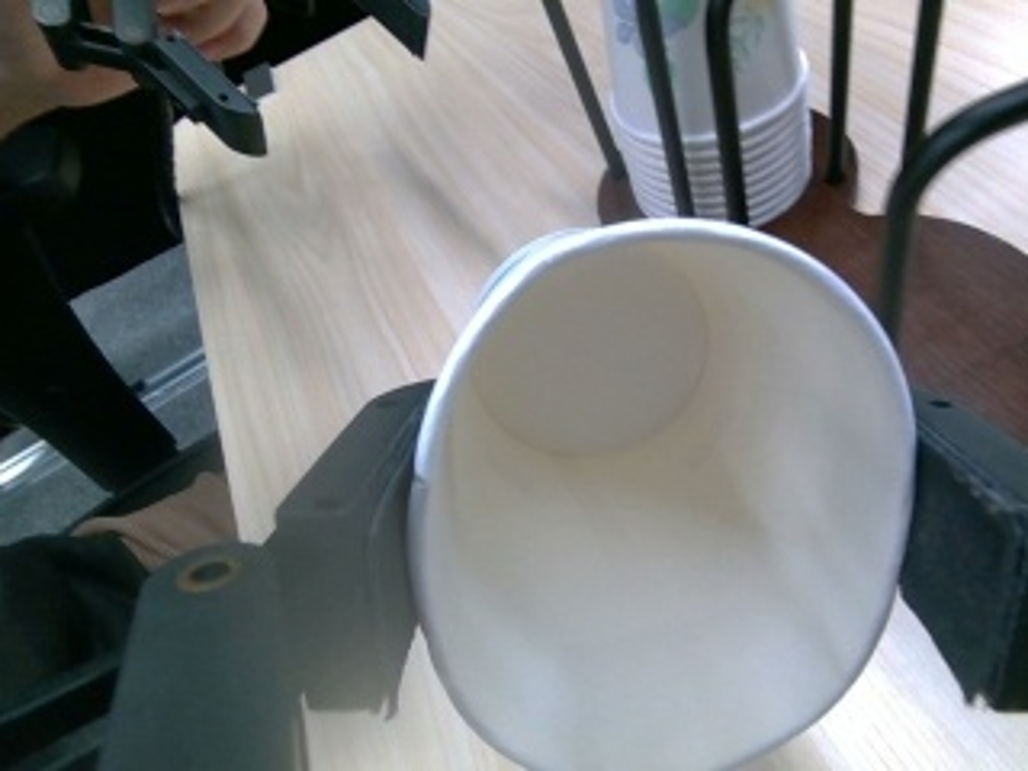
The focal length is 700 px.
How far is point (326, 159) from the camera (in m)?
0.405
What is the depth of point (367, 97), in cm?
43.3
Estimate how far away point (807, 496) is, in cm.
10.1
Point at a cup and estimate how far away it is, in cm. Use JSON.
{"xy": [689, 550], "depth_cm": 11.5}
